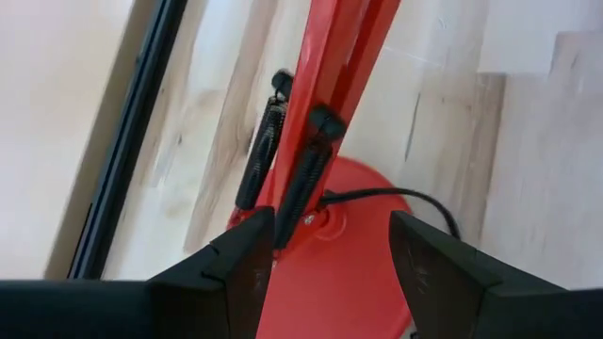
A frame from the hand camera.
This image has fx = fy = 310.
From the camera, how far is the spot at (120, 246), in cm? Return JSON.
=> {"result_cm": 32.3}
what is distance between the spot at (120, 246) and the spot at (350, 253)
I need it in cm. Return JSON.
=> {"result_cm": 25.7}
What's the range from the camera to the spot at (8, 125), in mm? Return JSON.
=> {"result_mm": 455}
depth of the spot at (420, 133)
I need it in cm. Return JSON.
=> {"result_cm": 23.4}
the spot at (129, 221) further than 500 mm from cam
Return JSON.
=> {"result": false}
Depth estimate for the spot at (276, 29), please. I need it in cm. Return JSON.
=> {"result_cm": 31.0}
